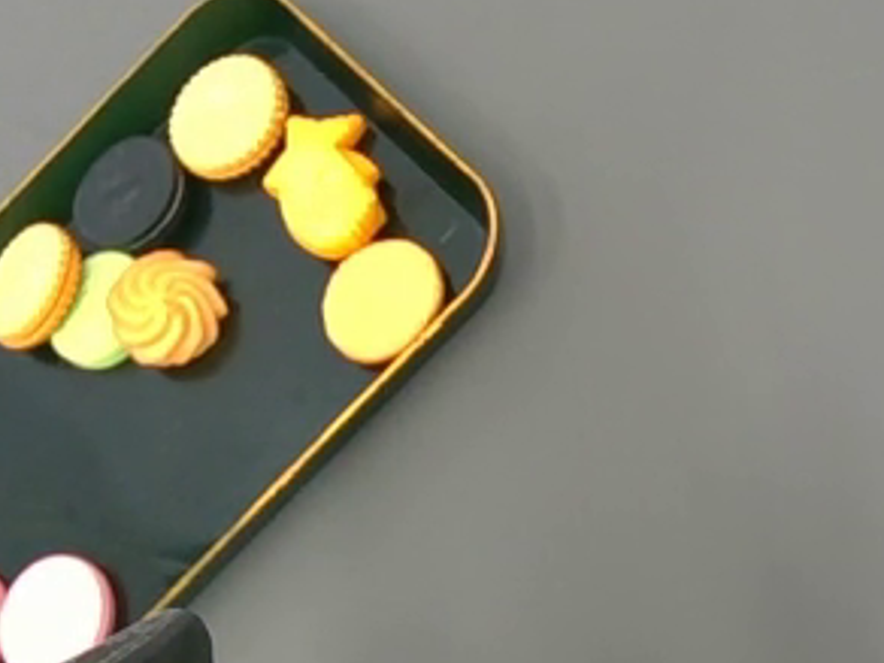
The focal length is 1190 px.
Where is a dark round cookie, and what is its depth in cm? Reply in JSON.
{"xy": [128, 201], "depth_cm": 44.3}
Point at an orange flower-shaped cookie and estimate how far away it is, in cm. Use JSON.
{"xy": [171, 307], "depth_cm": 41.5}
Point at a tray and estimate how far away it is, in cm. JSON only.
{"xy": [137, 467], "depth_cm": 42.2}
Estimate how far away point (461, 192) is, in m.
0.400
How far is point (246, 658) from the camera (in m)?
0.388
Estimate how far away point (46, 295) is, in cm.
43.2
